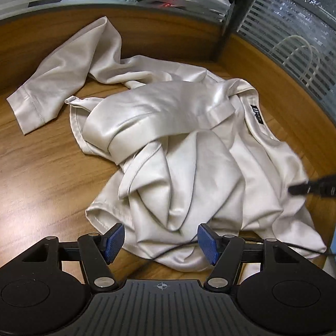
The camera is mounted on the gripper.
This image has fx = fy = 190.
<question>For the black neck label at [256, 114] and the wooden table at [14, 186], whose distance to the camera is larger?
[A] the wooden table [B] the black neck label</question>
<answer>[B] the black neck label</answer>
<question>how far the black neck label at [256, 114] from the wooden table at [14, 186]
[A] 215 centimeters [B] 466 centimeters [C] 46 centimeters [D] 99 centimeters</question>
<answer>[C] 46 centimeters</answer>
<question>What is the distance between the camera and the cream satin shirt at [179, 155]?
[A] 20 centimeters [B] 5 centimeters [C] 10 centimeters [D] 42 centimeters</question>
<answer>[A] 20 centimeters</answer>
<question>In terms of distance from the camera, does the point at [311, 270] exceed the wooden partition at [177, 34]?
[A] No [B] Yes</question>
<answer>[A] No</answer>
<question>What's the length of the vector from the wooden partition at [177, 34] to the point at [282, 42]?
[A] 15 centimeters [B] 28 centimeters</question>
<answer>[B] 28 centimeters</answer>
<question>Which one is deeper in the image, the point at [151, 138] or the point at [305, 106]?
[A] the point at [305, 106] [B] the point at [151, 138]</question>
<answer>[A] the point at [305, 106]</answer>
